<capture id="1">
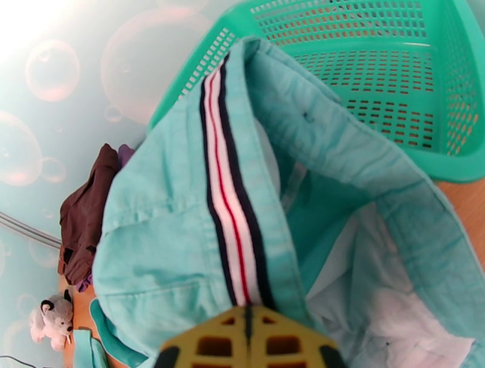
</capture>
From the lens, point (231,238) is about 9 cm away.
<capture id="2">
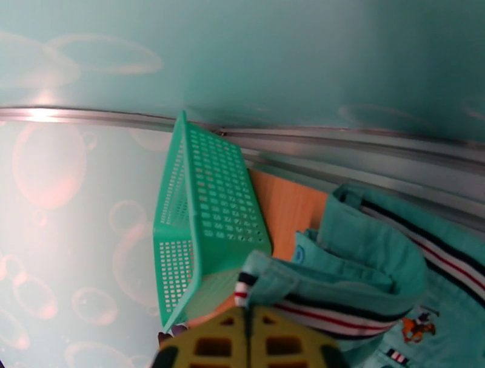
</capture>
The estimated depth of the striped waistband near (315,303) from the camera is 9 cm.
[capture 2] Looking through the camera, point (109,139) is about 54 cm away.
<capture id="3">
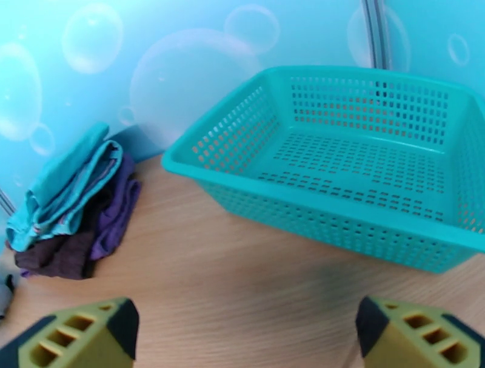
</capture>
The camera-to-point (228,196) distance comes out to 26 cm.
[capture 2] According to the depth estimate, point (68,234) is 54 cm from the camera.
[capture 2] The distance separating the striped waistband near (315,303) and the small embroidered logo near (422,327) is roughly 9 cm.
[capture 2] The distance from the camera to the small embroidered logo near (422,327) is 11 cm.
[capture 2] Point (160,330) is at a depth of 70 cm.
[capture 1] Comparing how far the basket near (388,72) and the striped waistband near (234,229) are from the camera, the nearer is the striped waistband.
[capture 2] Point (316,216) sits 23 cm from the camera.
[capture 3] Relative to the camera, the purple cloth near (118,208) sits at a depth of 36 cm.
